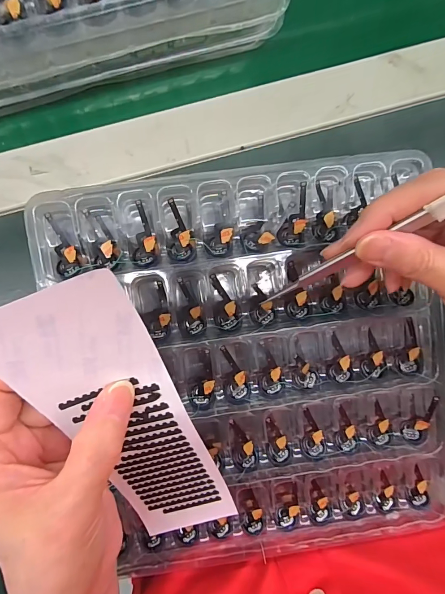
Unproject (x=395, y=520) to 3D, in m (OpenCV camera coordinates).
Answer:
(0.124, 0.162, 0.249)

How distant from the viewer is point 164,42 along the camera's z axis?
235 millimetres

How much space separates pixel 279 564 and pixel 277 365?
141mm

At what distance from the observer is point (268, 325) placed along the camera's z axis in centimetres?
23.5

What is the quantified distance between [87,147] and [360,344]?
0.780 feet

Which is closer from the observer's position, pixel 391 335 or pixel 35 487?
pixel 35 487

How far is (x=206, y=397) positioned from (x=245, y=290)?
7.7 cm

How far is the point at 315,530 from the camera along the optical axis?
9.51 inches

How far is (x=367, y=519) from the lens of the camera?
0.249 metres

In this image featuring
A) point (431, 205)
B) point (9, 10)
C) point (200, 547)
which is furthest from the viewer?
point (200, 547)

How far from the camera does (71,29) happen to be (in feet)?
0.702

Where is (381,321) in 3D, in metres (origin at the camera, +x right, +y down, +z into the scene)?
(0.107, 0.018, 0.248)

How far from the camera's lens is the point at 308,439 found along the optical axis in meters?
0.244

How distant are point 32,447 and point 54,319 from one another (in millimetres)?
74

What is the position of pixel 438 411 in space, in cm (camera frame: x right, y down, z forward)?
(14.7, 8.0, 24.6)

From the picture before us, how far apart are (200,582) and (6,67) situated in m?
0.356

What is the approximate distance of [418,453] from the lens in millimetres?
245

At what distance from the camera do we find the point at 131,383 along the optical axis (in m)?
0.153

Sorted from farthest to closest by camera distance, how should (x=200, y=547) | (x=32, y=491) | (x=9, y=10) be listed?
(x=200, y=547) → (x=9, y=10) → (x=32, y=491)

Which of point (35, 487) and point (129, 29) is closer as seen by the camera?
point (35, 487)

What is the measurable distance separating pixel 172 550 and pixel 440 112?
14.87 inches

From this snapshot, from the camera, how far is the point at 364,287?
0.821 feet
